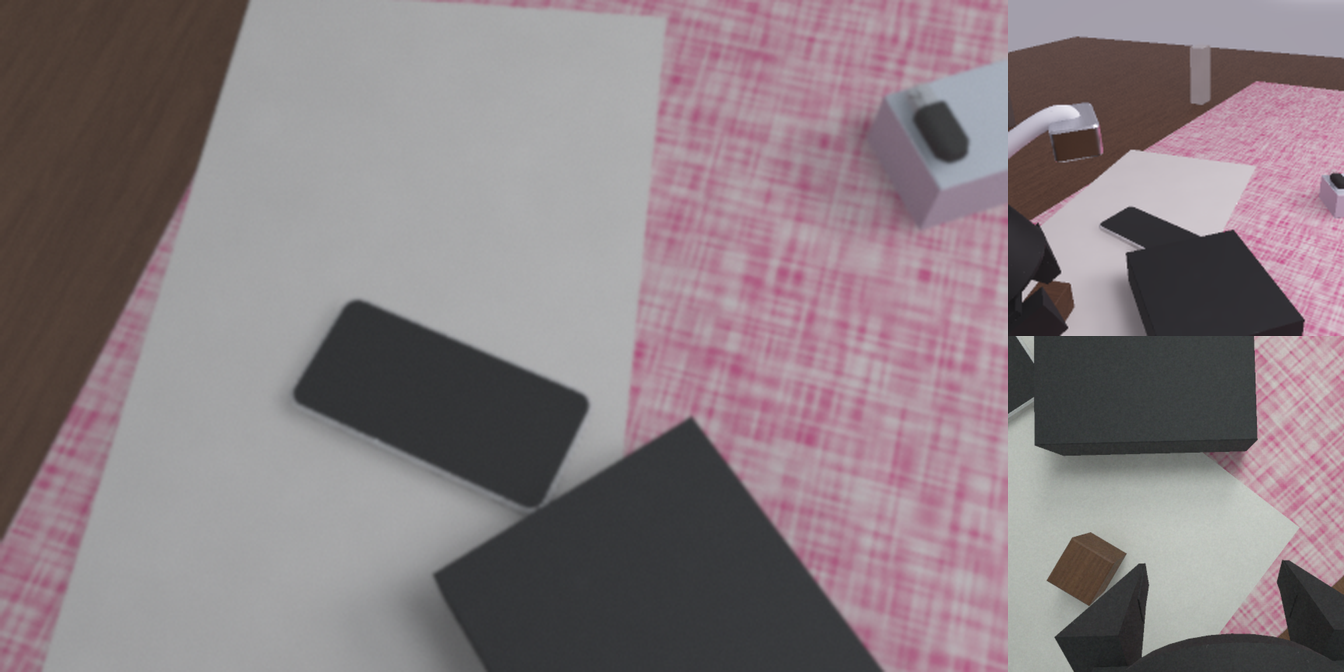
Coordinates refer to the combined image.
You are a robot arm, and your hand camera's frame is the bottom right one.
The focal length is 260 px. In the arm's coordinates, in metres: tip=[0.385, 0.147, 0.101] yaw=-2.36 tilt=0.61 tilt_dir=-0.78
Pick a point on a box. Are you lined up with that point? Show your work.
Box: at (1144, 383)
Where the gripper would land if lowered vertically: (1206, 543)
Gap right in the image ~ -0.043 m
Gap up in the image ~ 0.123 m
Image right, in the arm's axes = (cos(yaw), sin(yaw)) = (cos(-2.36), sin(-2.36)) = (-0.710, -0.704)
Image up, in the arm's axes = (-sin(yaw), cos(yaw)) = (0.704, -0.710)
Move = gap right * image right + gap up * image up = -0.043 * (-0.710, -0.704) + 0.123 * (0.704, -0.710) = (0.117, -0.057) m
Target = tip + move = (0.385, 0.147) + (0.117, -0.057) = (0.502, 0.090) m
Length of the move = sqrt(0.117**2 + (-0.057)**2) = 0.130 m
Lined up (within 0.02 m)? 0.130 >= 0.02, so no
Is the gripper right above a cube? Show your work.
Cube: at (1086, 567)
Where the gripper would land if lowered vertically: (1206, 543)
Gap right in the image ~ -0.090 m
Gap up in the image ~ -0.010 m
Image right, in the arm's axes = (cos(yaw), sin(yaw)) = (cos(-2.36), sin(-2.36)) = (-0.710, -0.704)
Image up, in the arm's axes = (-sin(yaw), cos(yaw)) = (0.704, -0.710)
Move = gap right * image right + gap up * image up = -0.090 * (-0.710, -0.704) + (-0.010) * (0.704, -0.710) = (0.057, 0.070) m
Target = tip + move = (0.385, 0.147) + (0.057, 0.070) = (0.442, 0.217) m
Length of the move = sqrt(0.057**2 + 0.070**2) = 0.090 m
Lined up (within 0.02 m)? 0.090 >= 0.02, so no
